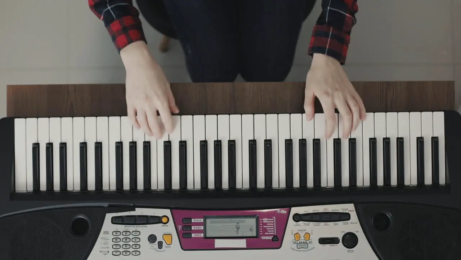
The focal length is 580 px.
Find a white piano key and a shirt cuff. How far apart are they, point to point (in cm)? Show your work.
White piano key: pixel (295, 144), depth ≈ 109.6 cm
Shirt cuff: pixel (329, 43), depth ≈ 109.4 cm
Gap in the image plane ≈ 20.2 cm
Depth gap = 109.6 - 109.4 = 0.2 cm
Straight-line distance = sqrt(gap in the image plane^2 + depth gap^2) = sqrt(20.2^2 + 0.2^2) = 20.2 cm
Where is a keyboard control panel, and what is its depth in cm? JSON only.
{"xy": [233, 234], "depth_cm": 109.4}
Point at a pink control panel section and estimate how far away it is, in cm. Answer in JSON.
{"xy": [230, 228], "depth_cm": 109.5}
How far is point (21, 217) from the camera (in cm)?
108.5
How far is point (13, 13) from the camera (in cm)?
142.7
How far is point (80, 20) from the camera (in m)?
1.43
